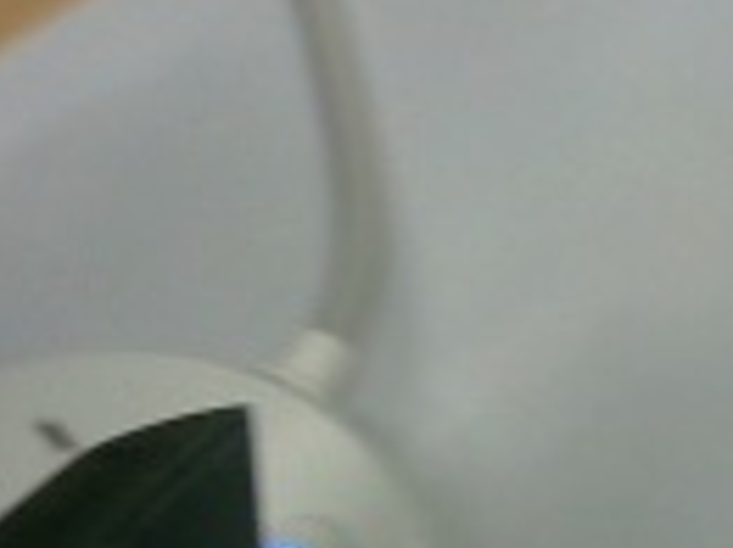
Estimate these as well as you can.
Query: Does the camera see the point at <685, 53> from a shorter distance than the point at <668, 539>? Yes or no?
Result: No
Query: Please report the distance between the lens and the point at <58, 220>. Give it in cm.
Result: Approx. 25.9 cm
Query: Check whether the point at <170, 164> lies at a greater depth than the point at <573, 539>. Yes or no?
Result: Yes
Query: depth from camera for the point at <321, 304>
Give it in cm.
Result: Approx. 23.1 cm
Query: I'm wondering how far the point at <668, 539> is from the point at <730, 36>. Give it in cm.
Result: Approx. 11.1 cm
